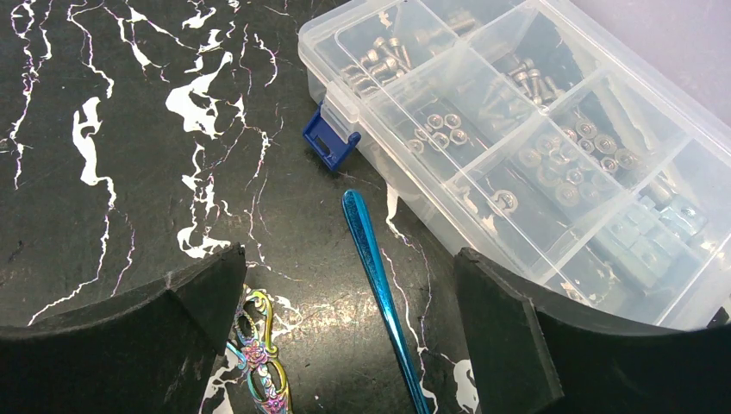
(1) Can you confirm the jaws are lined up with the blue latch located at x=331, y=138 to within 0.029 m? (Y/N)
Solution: Y
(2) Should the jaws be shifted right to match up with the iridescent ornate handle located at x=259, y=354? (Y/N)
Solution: N
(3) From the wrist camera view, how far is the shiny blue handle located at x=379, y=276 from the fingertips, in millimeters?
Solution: 30 mm
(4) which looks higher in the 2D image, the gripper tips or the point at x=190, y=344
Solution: the gripper tips
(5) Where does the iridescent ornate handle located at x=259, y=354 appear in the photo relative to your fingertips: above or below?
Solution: below
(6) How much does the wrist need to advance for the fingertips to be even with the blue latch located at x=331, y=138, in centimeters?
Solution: 6.1 cm
